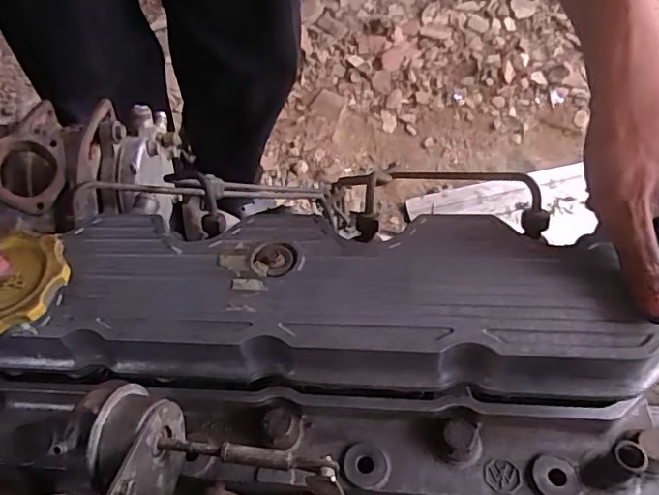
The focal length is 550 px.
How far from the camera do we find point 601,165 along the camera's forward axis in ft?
0.991

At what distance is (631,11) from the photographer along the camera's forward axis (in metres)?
0.284

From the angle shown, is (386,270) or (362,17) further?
(362,17)

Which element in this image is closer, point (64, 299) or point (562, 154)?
point (64, 299)

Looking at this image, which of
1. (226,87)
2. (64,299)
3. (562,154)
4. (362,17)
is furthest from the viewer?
(362,17)

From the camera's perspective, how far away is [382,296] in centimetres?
31.4

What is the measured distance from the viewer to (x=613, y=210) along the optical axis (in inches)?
11.85

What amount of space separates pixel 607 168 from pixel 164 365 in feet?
0.897

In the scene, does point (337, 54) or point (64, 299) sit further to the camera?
point (337, 54)

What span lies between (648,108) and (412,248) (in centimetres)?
13.8

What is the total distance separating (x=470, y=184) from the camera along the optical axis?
1.155 meters

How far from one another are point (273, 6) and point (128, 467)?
0.568 metres

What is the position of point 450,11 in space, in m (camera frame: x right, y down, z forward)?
(0.296, -0.582, 1.391)

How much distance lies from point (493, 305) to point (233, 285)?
147mm

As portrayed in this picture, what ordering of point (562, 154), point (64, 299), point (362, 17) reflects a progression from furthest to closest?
point (362, 17), point (562, 154), point (64, 299)

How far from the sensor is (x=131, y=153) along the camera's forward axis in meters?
0.556

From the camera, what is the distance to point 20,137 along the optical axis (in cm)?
49.7

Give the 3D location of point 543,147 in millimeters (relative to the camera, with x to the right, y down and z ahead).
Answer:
(466, -218, 1242)

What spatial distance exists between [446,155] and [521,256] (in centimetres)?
92.6

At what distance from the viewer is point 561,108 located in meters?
1.297

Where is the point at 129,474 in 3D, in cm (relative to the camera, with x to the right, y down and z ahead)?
(-9.7, 11.0, 25.6)

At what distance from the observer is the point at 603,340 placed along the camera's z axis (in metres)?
0.292

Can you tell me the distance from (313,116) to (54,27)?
2.316 ft
